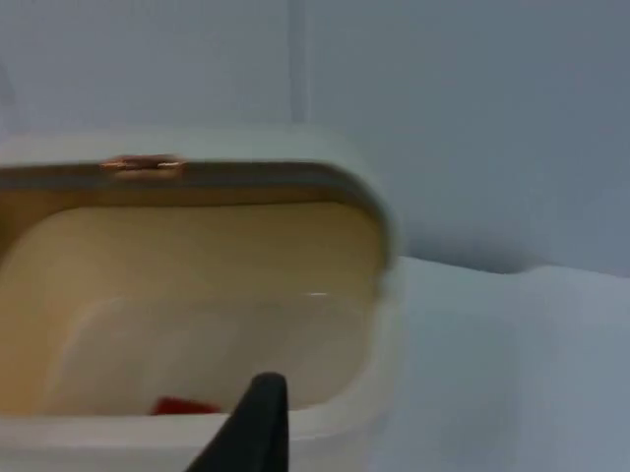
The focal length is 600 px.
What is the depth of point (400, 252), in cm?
48.4
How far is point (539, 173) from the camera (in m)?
0.576
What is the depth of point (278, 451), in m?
0.090
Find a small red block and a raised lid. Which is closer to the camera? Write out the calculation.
Small red block: pixel (184, 405), depth ≈ 54.2 cm
Raised lid: pixel (208, 167), depth ≈ 41.8 cm
Compare the depths: 41.8 < 54.2
Closer: raised lid
